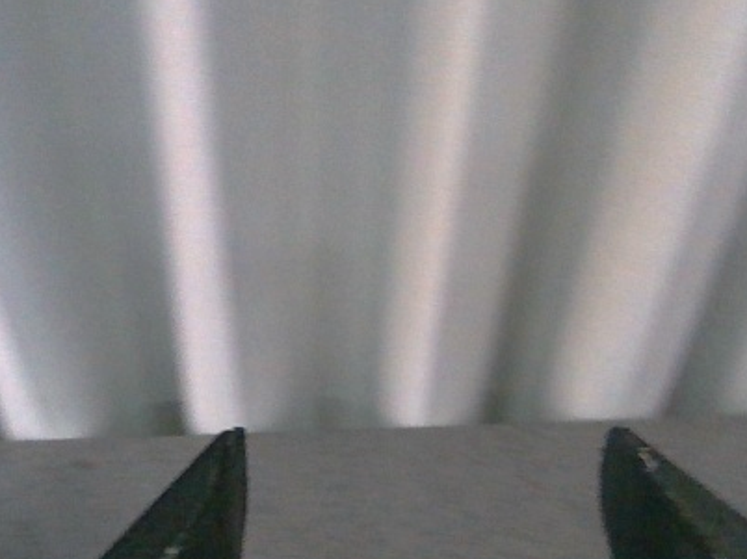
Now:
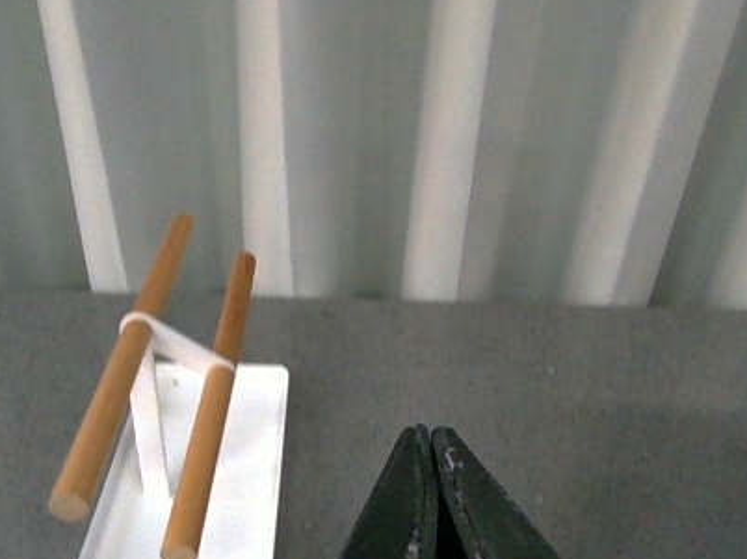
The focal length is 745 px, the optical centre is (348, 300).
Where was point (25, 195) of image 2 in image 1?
out of view
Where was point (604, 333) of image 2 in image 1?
[410, 469]
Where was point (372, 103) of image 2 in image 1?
[103, 220]
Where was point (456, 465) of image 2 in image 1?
on the gripper
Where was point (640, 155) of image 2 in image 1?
[430, 273]
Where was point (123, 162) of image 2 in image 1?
out of view
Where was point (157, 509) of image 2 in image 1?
out of view
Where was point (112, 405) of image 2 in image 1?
out of view
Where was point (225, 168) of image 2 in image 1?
out of view
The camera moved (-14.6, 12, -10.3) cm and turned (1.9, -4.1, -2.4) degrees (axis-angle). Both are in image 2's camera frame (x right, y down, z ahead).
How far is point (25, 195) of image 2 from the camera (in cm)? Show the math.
Match in image 1: out of view, so can't triangulate
Depth ≈ 67.3 cm
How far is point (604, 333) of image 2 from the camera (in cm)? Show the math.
Match in image 1: (410, 469)
Lens distortion: small
Without the rotation = (410, 469) rotated by (-1.9, 4.1, 2.4) degrees = (457, 500)
Shift in y = 500 - 333 = 167 px
Pixels from centre = 500 - 300 = 200 px
Depth = (focal length * move down - pixels from centre * move ahead) / shift = (745 * 12 - 200 * (-10.3)) / 167 = (8940 - (-2060)) / 167 = 11000 / 167 = 65.9 cm
